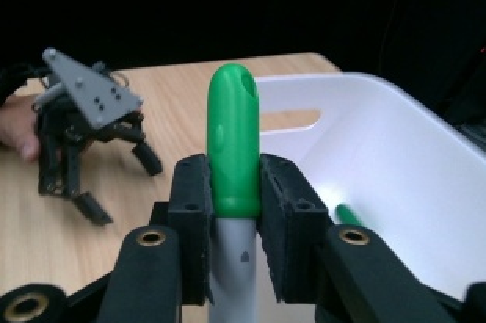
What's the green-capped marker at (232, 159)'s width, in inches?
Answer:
That'd be about 0.7 in.
